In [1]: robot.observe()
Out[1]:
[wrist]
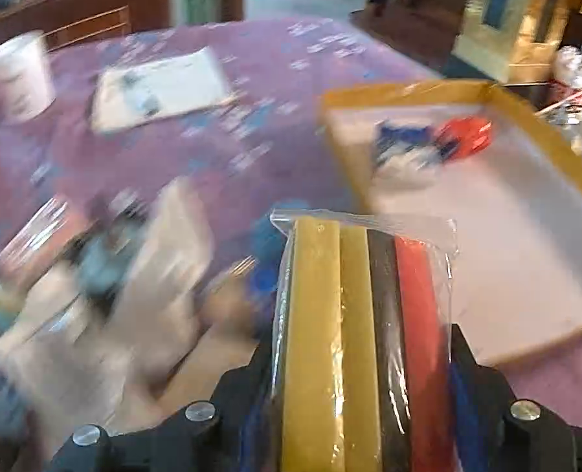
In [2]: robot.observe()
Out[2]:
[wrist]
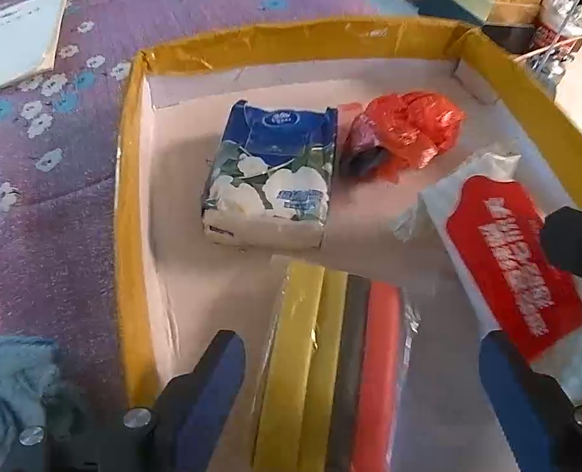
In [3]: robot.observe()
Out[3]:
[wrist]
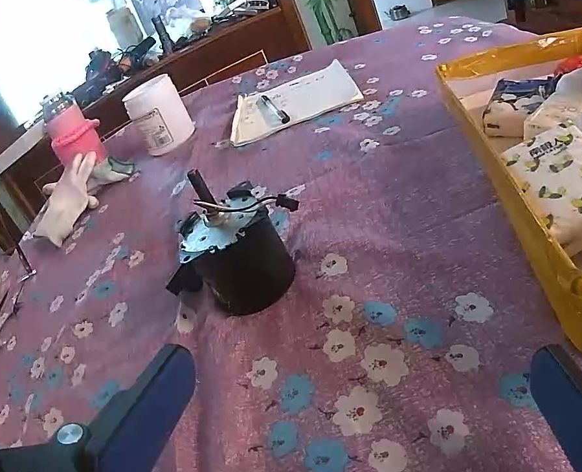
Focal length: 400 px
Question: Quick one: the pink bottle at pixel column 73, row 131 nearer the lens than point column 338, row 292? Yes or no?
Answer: no

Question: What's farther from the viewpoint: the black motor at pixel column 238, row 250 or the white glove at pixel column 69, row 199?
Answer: the white glove

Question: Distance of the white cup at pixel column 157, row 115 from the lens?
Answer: approximately 22.0 inches

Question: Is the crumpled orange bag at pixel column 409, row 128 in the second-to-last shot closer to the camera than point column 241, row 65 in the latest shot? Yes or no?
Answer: yes

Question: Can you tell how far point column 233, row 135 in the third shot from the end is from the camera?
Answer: approximately 16.1 inches

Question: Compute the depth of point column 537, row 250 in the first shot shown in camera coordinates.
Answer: approximately 11.1 inches

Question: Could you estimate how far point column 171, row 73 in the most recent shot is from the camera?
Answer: approximately 45.9 inches

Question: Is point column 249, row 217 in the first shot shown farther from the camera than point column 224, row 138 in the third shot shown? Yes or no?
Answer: no

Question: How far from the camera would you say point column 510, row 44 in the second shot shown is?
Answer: approximately 69.9 inches

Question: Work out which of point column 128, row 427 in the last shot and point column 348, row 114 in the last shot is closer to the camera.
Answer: point column 128, row 427 in the last shot

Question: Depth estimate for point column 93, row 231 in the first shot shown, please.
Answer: approximately 9.3 inches

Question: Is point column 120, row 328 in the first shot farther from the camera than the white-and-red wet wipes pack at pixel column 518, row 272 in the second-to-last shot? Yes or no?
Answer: yes

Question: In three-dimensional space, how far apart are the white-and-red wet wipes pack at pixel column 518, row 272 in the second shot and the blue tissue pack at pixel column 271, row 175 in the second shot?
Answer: approximately 4.3 inches

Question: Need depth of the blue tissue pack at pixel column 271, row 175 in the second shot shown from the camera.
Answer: approximately 6.6 inches

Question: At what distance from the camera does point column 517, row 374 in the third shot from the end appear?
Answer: approximately 8.4 inches

